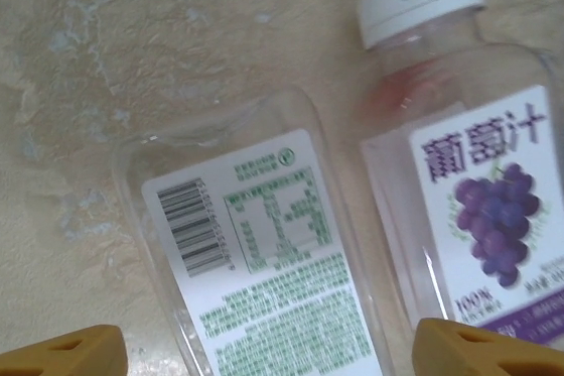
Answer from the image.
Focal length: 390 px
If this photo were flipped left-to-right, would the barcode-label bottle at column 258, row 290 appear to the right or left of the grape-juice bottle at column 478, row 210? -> right
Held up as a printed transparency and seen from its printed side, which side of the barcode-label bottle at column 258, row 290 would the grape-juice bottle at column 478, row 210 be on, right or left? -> right
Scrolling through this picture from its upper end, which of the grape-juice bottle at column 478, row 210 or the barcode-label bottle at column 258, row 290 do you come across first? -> the grape-juice bottle
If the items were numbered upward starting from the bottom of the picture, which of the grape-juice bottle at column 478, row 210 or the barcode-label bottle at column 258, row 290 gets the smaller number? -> the barcode-label bottle
